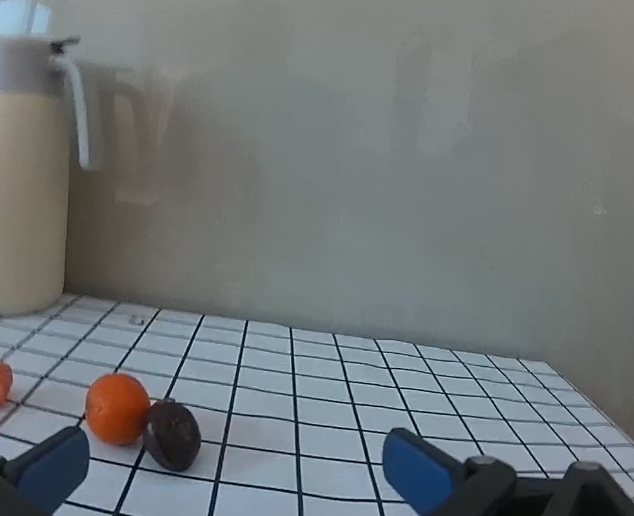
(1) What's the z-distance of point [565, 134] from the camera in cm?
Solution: 53.5
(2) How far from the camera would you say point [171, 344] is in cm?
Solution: 42.4
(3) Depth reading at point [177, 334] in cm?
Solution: 44.9
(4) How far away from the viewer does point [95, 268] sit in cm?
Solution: 51.3
